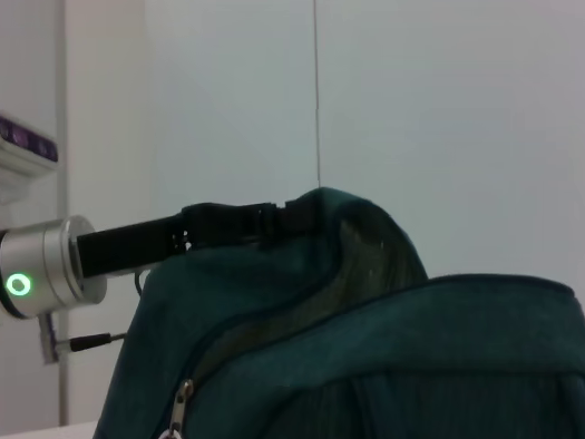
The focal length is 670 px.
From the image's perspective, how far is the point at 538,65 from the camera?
0.576 meters

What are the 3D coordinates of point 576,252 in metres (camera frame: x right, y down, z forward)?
(0.232, 0.027, 0.555)

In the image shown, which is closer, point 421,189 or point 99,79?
point 421,189

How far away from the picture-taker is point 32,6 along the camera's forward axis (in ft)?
4.421

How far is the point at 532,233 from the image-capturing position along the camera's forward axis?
0.584m

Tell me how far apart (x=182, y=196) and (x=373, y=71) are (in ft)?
1.321

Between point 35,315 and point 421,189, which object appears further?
point 421,189

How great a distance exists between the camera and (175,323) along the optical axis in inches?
13.88

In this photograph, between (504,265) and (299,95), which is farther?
(299,95)

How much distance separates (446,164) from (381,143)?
85 mm

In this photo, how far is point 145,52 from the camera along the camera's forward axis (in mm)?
1078

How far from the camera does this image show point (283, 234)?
381mm

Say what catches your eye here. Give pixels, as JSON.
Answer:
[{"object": "bag", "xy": [372, 390]}]

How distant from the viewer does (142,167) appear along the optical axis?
1106mm

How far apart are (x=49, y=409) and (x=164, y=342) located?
112.6 centimetres

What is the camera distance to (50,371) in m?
1.350

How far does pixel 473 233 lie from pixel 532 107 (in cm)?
12.3

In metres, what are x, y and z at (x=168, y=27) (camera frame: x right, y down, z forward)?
(-0.185, -0.287, 1.020)
